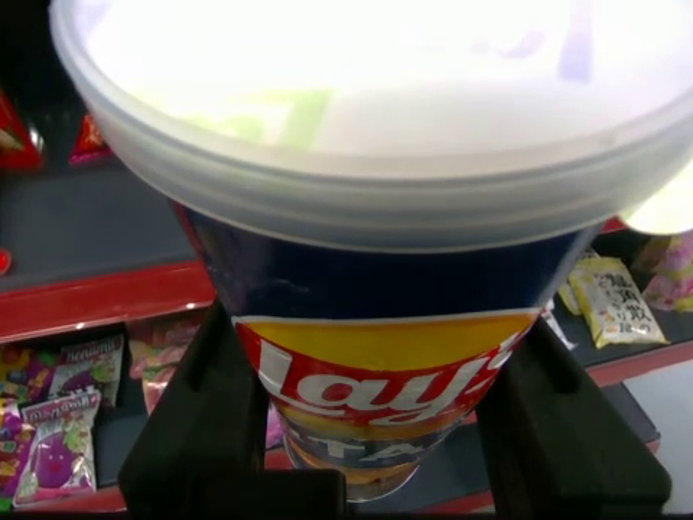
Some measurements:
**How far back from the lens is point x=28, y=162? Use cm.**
44.5 centimeters.

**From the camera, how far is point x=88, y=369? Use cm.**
73.2 centimeters.

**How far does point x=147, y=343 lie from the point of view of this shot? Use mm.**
762 millimeters.

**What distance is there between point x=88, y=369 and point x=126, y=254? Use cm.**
48.3 centimeters.

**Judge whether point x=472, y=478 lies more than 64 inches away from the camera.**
No.

